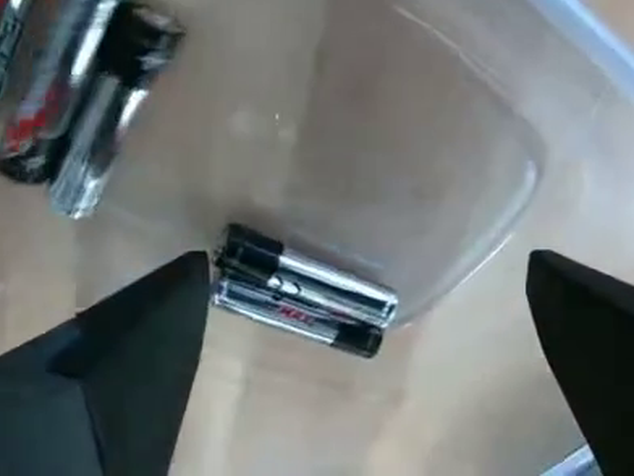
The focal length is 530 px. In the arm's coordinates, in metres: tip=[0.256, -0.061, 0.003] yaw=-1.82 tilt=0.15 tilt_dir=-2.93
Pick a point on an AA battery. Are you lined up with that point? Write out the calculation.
AA battery: pixel (144, 33)
Where the gripper would land: (370, 232)
Offset right in the image: about -0.043 m
Offset up in the image: about 0.048 m
Image right, in the arm's axes = (cos(yaw), sin(yaw)) = (cos(-1.82), sin(-1.82)) = (-0.247, -0.969)
Image up, in the arm's axes = (-sin(yaw), cos(yaw)) = (0.969, -0.247)
Move = offset right * image right + offset up * image up = -0.043 * (-0.247, -0.969) + 0.048 * (0.969, -0.247) = (0.057, 0.030) m
New position = tip + move = (0.256, -0.061) + (0.057, 0.030) = (0.313, -0.031) m
Distance to move = sqrt(0.057^2 + 0.030^2) = 0.064 m
Lined up (within 0.02 m)? 0.064 >= 0.02, so no
